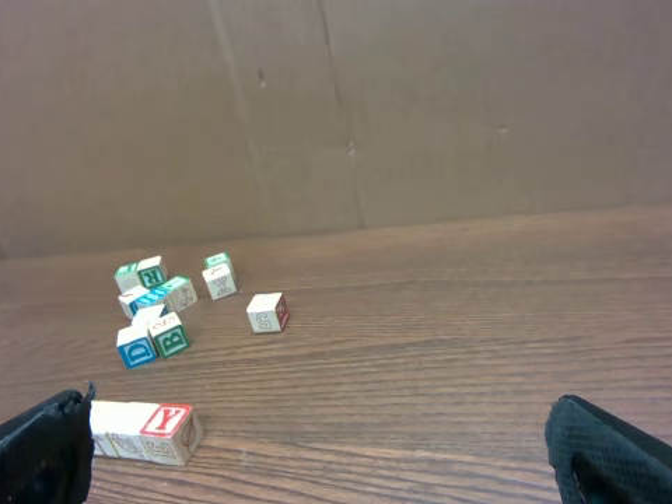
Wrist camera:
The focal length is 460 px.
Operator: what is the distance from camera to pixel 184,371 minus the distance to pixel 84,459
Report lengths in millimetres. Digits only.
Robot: 347
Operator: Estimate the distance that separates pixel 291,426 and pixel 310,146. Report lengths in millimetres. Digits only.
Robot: 389
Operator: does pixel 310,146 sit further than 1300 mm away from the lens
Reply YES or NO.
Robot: NO
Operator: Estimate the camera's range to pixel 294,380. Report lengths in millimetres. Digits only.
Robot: 392
